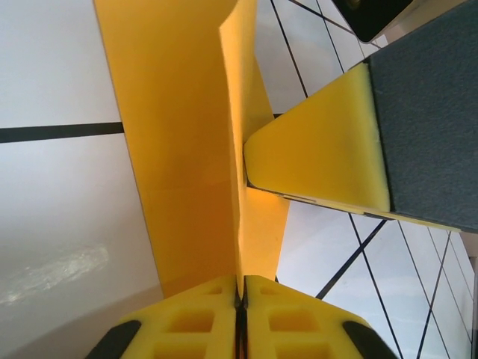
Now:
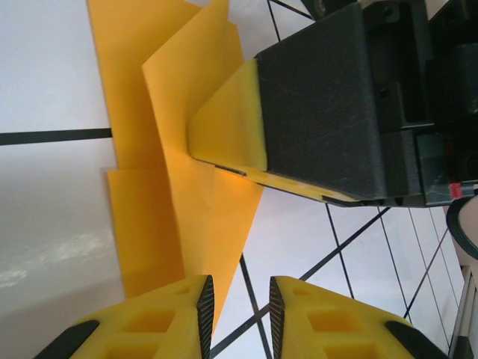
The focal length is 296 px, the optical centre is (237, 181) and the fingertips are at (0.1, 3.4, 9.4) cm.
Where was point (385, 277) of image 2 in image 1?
[406, 275]
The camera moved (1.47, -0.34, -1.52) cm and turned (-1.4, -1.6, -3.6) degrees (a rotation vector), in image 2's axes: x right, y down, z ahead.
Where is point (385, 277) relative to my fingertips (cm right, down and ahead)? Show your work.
In image 1: (406, 275)
Lens distortion: small
With the camera's turn undone = (406, 275) rotated by (1.4, 1.6, 3.6) degrees = (410, 279)
Shift in x = 410 - 385 = 25 px
Pixels from centre = 410 - 237 = 173 px
Depth = (focal length * move right - pixels from centre * move ahead) / shift = (296 * 1.47 - 173 * (-1.52)) / 25 = (435.12 - (-262.96)) / 25 = 698.08 / 25 = 27.9 cm
Right of the camera ~ 14.0 cm
Down from the camera ~ 9.2 cm
From the fingertips = (right, down, depth) - fingertips = (14.0, 9.2, 27.9) - (0.1, 3.4, 9.4) = (13.9, 5.8, 18.5) cm
Would the fingertips close on that exact spot? no
